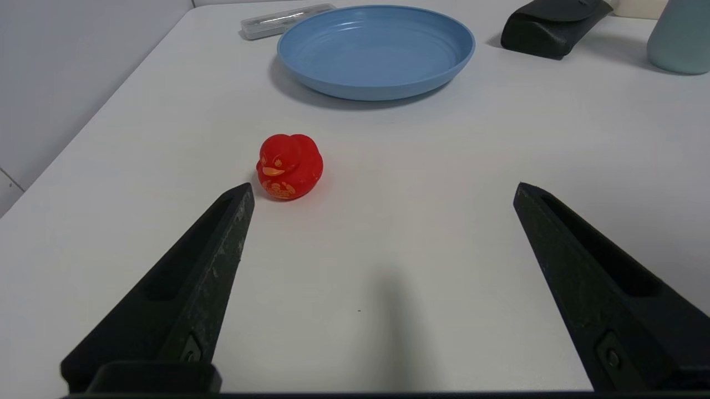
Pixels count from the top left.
Is a plate visible?
Answer: yes
What's the z-distance of the cup from the camera?
Answer: approx. 0.325 metres
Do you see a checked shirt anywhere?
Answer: no
